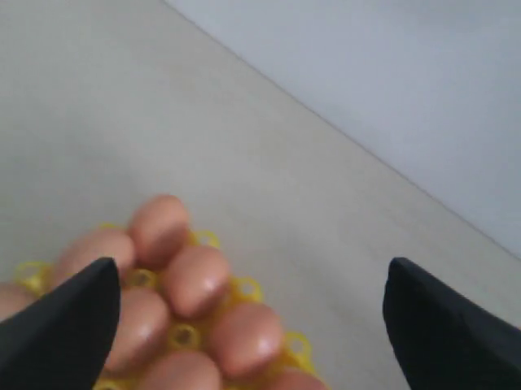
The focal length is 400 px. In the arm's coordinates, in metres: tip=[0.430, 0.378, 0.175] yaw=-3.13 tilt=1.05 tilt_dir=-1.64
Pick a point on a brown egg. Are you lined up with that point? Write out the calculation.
Brown egg: pixel (247, 337)
Where the gripper would land if lowered vertically: (222, 381)
Error right in the picture: about 0.012 m
Error up in the picture: about 0.021 m
Picture right, in the arm's axes = (cos(yaw), sin(yaw)) = (cos(-3.13), sin(-3.13)) = (-1.000, -0.012)
Picture up, in the arm's axes = (-sin(yaw), cos(yaw)) = (0.012, -1.000)
Move = error right * picture right + error up * picture up = 0.012 * (-1.000, -0.012) + 0.021 * (0.012, -1.000) = (-0.012, -0.021) m
Target = tip + move = (0.430, 0.378) + (-0.012, -0.021) = (0.418, 0.357) m
Distance to move = sqrt((-0.012)^2 + (-0.021)^2) = 0.024 m
Lined up (within 0.02 m)? 0.024 >= 0.02, so no
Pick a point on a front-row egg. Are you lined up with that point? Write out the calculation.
Front-row egg: pixel (112, 243)
Where the gripper would land if lowered vertically: (222, 381)
Error right in the picture: about -0.070 m
Error up in the picture: about 0.073 m
Picture right, in the arm's axes = (cos(yaw), sin(yaw)) = (cos(-3.13), sin(-3.13)) = (-1.000, -0.012)
Picture up, in the arm's axes = (-sin(yaw), cos(yaw)) = (0.012, -1.000)
Move = error right * picture right + error up * picture up = -0.070 * (-1.000, -0.012) + 0.073 * (0.012, -1.000) = (0.071, -0.072) m
Target = tip + move = (0.430, 0.378) + (0.071, -0.072) = (0.501, 0.306) m
Distance to move = sqrt(0.071^2 + (-0.072)^2) = 0.101 m
Lined up (within 0.02 m)? 0.101 >= 0.02, so no
